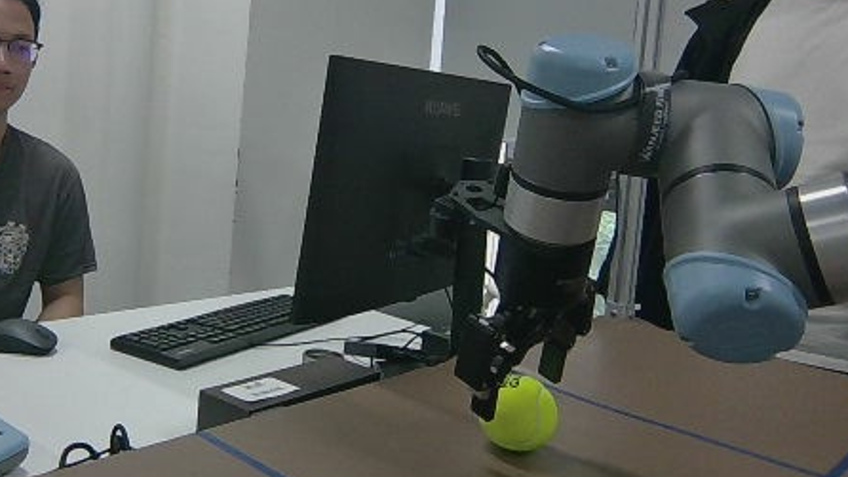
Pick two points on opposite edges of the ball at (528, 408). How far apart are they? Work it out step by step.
Physical size ≈ 6.3 cm
Edges: (506, 448), (541, 385)
Apparent size = √((541 − 506)² + (448 − 385)²) = 72 px
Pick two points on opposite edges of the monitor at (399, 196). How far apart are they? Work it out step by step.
Physical size ≈ 31.4 cm
Edges: (382, 308), (420, 70)
Apparent size = √((420 − 382)² + (308 − 70)²) = 241 px
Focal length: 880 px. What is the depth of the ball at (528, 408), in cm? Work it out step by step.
Depth = focal length × physical size ÷ apparent size = 880 × 6.3 ÷ 72 = 77.0 cm
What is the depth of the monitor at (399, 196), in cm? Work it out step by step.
Depth = focal length × physical size ÷ apparent size = 880 × 31.4 ÷ 241 = 114.7 cm
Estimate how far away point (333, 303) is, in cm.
106.3
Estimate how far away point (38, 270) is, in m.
1.690
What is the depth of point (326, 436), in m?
0.790
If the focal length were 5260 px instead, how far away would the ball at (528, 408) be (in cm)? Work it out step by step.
Depth = focal length × physical size ÷ apparent size = 5260 × 6.3 ÷ 72 = 460.2 cm
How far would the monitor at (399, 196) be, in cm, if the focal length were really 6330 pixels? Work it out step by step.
Depth = focal length × physical size ÷ apparent size = 6330 × 31.4 ÷ 241 = 824.7 cm
